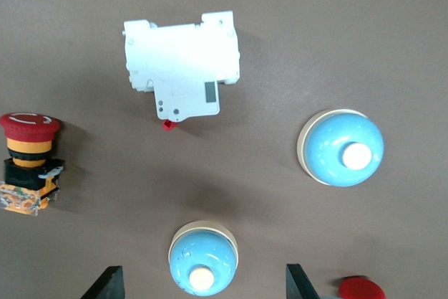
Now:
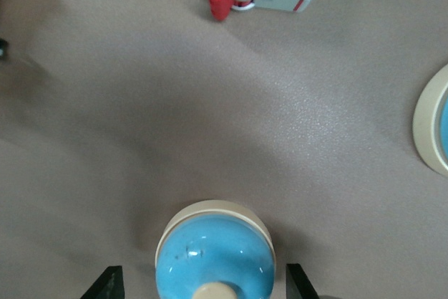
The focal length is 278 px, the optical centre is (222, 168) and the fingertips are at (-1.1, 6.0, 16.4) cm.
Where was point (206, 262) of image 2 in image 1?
[194, 258]
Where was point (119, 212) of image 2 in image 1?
[142, 239]
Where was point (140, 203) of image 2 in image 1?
[154, 231]
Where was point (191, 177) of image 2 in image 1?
[179, 211]
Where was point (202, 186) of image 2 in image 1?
[187, 215]
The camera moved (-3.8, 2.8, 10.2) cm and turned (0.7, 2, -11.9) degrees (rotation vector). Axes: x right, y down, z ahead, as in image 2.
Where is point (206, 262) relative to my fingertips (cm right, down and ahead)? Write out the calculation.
In image 1: (194, 258)
Lens distortion: small
With the camera's turn undone = (194, 258) rotated by (-0.7, -2, 11.9) degrees = (166, 253)
Disparity in x = 166 - 206 = -40 px
Pixels from centre = 166 - 222 = -56 px
Depth = (focal length * move right - pixels from centre * move ahead) / disparity = (278 * (-3.8) - (-56) * 10.2) / (-40) = (-1056.4 - (-571.2)) / (-40) = -485.2 / (-40) = 12.1 cm
Right of the camera = (x - centre x) * depth / focal length = (206 - 222) * 12.1 / 278 = -0.7 cm
Down from the camera = (y - centre y) * depth / focal length = (262 - 168) * 12.1 / 278 = 4.1 cm
From the fingertips = (right, down, depth) - fingertips = (-0.7, 4.1, 12.1) - (-1.1, 6.0, 16.4) = (0.4, -1.9, -4.3) cm
If I closed now, would that point be between the fingertips? no
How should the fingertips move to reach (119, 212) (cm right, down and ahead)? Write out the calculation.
In image 1: (142, 239)
Lens distortion: small, but the parallax is too slight for a reliable depth
Depth by eye ~ 15.1 cm
Right of the camera = (x - centre x) * depth / focal length = (119 - 222) * 15.1 / 278 = -5.6 cm
Down from the camera = (y - centre y) * depth / focal length = (212 - 168) * 15.1 / 278 = 2.4 cm
From the fingertips = (right, down, depth) - fingertips = (-5.6, 2.4, 15.1) - (-1.1, 6.0, 16.4) = (-4.5, -3.6, -1.3) cm
If I closed now, would that point be between the fingertips? no
